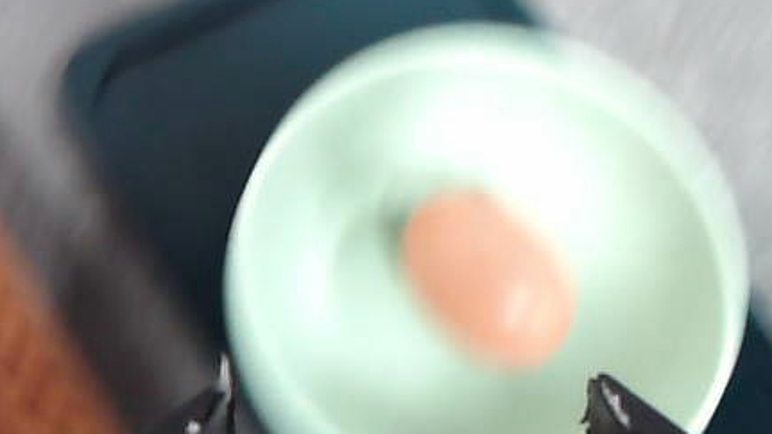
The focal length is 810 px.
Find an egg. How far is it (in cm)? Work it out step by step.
Location: (482, 271)
Edge pixels: (422, 203), (554, 351)
Size in the image = √((554 - 422)² + (351 - 203)²) = 198 px
Real size ≈ 6.5 cm
Distance = focal length × real size / size in the image = 810 × 6.5 / 198 = 26.6 cm
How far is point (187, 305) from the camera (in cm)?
26.1
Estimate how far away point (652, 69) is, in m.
0.31
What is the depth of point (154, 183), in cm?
27.1
